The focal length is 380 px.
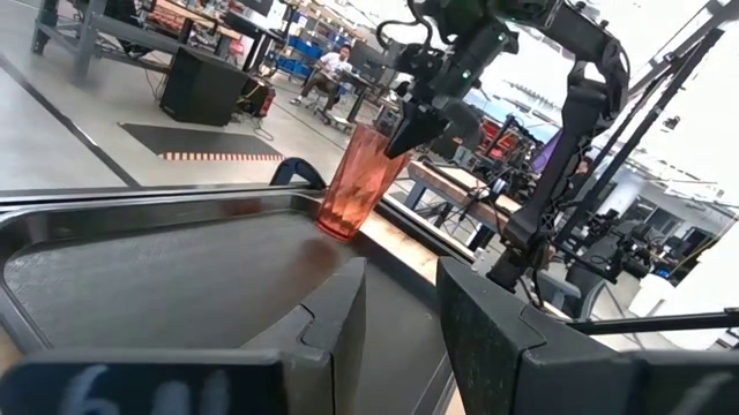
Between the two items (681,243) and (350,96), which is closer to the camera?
(681,243)

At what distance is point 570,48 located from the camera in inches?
20.25

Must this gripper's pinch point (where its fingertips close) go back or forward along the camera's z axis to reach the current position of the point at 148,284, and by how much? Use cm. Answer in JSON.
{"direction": "forward", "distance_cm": 20.6}

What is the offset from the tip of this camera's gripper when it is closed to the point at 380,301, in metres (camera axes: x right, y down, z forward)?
(0.001, 0.100, 0.382)

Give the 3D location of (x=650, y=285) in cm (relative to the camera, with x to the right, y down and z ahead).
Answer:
(349.1, 93.7, 463.2)

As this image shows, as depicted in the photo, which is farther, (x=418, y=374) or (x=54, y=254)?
(x=418, y=374)

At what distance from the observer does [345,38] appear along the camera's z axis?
5.622 meters

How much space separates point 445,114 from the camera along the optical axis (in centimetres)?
41.3

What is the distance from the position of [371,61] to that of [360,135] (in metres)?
5.515

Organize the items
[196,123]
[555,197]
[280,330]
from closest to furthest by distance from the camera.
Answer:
[280,330] → [555,197] → [196,123]

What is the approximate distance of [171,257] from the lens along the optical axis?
0.359 metres

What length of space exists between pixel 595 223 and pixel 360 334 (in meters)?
2.490

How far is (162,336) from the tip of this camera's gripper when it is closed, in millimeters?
248

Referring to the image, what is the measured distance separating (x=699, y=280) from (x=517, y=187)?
12.722 ft

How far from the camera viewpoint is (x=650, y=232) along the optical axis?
5.390 feet

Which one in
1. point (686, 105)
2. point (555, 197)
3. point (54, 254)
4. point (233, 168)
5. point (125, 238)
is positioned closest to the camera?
point (54, 254)

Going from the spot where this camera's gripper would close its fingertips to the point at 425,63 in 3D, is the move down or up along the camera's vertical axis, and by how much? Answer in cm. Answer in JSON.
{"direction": "up", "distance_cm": 18.9}

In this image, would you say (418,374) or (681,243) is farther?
(681,243)

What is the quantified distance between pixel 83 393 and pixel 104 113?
137.74 inches

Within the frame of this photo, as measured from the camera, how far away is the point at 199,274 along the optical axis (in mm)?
357

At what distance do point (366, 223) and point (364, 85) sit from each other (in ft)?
17.920

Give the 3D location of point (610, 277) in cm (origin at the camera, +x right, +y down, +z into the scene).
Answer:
(103.6, 29.0, 161.2)

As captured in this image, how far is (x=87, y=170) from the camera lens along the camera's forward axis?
2075mm

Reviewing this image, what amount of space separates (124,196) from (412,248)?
19.77 inches

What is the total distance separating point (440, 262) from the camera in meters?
0.104

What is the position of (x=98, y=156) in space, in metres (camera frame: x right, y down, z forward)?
(-1.673, -0.334, 2.266)

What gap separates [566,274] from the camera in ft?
6.566
